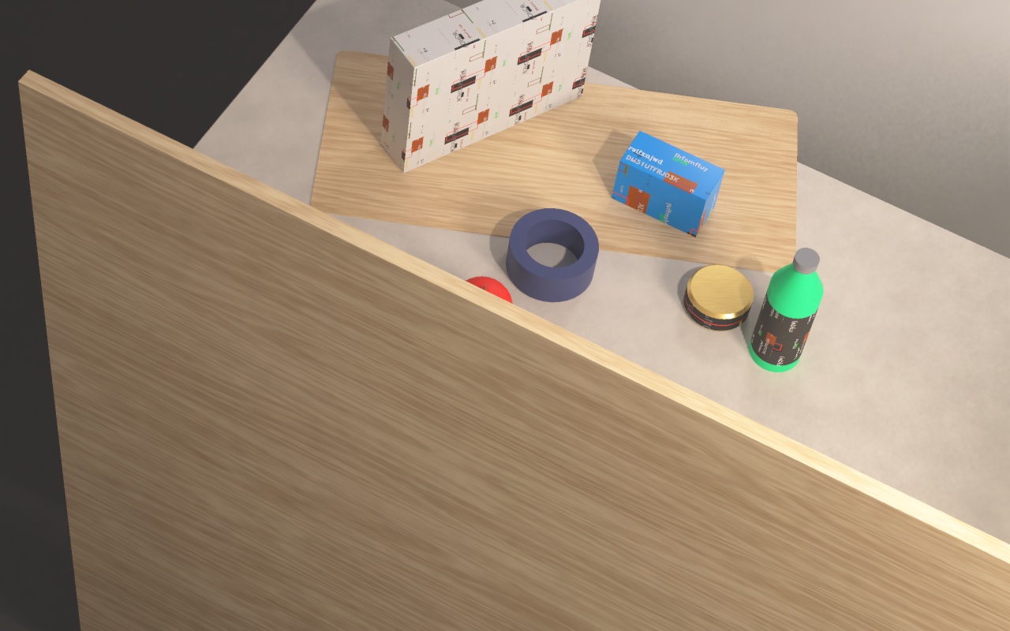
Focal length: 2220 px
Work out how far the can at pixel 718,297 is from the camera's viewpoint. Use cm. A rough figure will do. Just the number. 278
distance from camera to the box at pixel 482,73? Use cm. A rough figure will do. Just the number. 282
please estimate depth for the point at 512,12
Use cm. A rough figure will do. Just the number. 279
